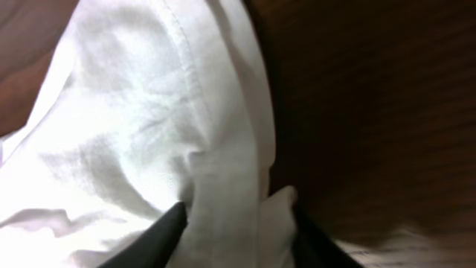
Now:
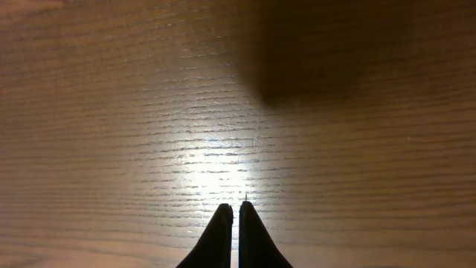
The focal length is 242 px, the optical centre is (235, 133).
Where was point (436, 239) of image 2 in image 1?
out of view
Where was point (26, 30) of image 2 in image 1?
out of view
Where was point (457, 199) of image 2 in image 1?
out of view
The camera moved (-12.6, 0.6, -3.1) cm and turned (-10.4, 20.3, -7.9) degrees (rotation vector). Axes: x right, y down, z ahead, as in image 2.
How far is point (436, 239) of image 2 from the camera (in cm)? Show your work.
Match in image 1: out of view, so can't triangulate
Estimated depth ≈ 15.0 cm
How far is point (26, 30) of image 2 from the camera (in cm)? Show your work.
Match in image 1: out of view, so can't triangulate
Estimated depth ≈ 13.3 cm
